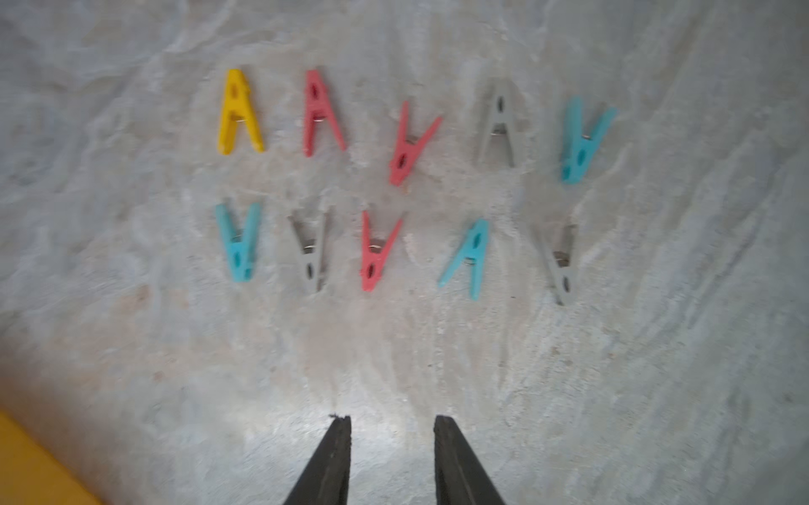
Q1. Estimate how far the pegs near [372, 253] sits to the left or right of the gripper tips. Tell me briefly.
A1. From here, 1.6 cm to the left.

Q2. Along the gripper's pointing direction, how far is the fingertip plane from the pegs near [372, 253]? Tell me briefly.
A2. 12.7 cm in the pointing direction.

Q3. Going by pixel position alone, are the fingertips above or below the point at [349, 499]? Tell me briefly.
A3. In the frame, the fingertips are above the point at [349, 499].

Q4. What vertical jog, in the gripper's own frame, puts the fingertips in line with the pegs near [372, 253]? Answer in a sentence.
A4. The pegs near [372, 253] are 0.3 cm up.

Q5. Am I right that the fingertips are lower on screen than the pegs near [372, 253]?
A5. Yes.

